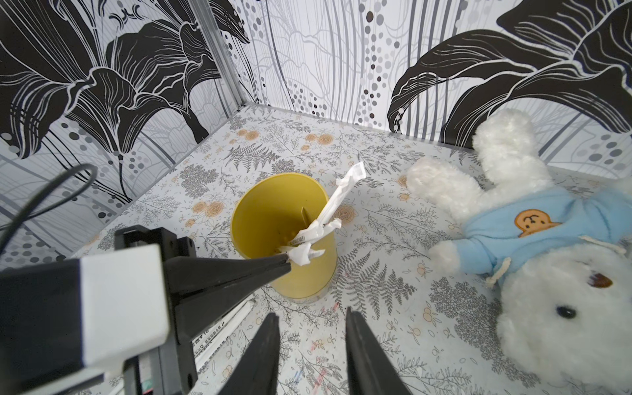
* **the blue shirt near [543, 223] forward separation from the fingertips along the tool axis (centimeters):** 15
* **gripper lateral delta to the small mustard-yellow cylindrical cup (centimeters; count right as positive):** -5
* **the blue shirt left or right of hand:** right
* **forward TCP travel left to the small mustard-yellow cylindrical cup (centimeters):** 21
